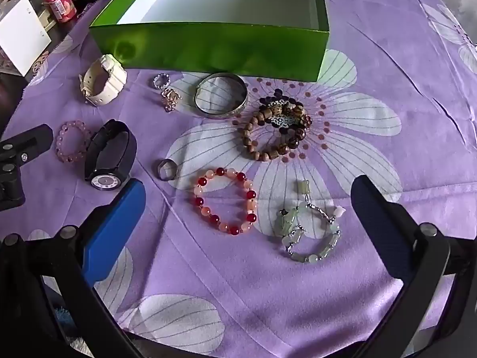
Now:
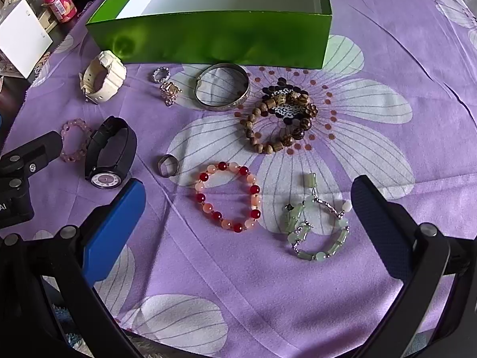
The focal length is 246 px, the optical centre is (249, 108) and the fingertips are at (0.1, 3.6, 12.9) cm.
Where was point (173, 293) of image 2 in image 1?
[171, 293]
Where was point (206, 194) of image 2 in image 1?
[204, 198]
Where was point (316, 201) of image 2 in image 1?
[309, 207]
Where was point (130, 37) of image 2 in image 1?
[131, 43]
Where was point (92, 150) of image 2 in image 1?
[92, 152]
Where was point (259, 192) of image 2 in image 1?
[255, 197]
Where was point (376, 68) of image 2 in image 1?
[368, 82]
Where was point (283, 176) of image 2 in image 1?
[278, 183]
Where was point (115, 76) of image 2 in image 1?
[116, 80]
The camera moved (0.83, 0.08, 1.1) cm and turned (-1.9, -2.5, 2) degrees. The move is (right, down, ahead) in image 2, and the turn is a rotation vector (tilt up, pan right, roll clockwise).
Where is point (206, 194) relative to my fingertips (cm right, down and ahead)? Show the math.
Match in image 1: (204, 198)
Lens distortion: small
Corrected for the turn = (204, 198) rotated by (1.9, 2.5, -2) degrees = (218, 190)
Parallax in x = 218 - 206 = 12 px
Pixels from centre = 218 - 249 = -31 px
Depth = (focal length · move right - pixels from centre · move ahead) / parallax = (246 · 0.83 - (-31) · 1.1) / 12 = (204.18 - (-34.1)) / 12 = 238.28 / 12 = 19.9 cm
Right of the camera ≈ -3.7 cm
Down from the camera ≈ 7.3 cm
From the fingertips = (right, down, depth) - fingertips = (-3.7, 7.3, 19.9) - (0.1, 3.6, 12.9) = (-3.8, 3.7, 7.0) cm
Between the fingers? no
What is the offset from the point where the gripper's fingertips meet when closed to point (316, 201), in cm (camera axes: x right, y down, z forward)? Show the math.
Match in image 1: (309, 207)
Lens distortion: small
Corrected for the turn = (309, 207) rotated by (1.9, 2.5, -2) degrees = (323, 196)
Parallax in x = 323 - 316 = 7 px, too small to triangulate
Depth by eye ≈ 18.5 cm
Right of the camera ≈ 5.4 cm
Down from the camera ≈ 7.5 cm
From the fingertips = (right, down, depth) - fingertips = (5.4, 7.5, 18.5) - (0.1, 3.6, 12.9) = (5.3, 3.9, 5.6) cm
Between the fingers? no
